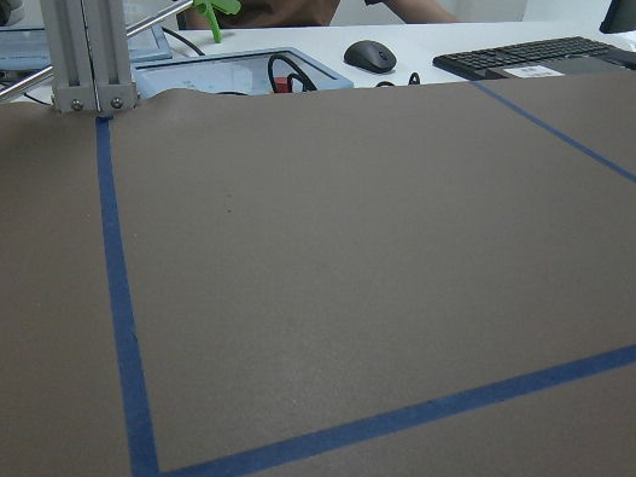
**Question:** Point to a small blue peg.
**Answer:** I can't answer that: there isn't a small blue peg in the photo.

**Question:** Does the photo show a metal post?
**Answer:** yes

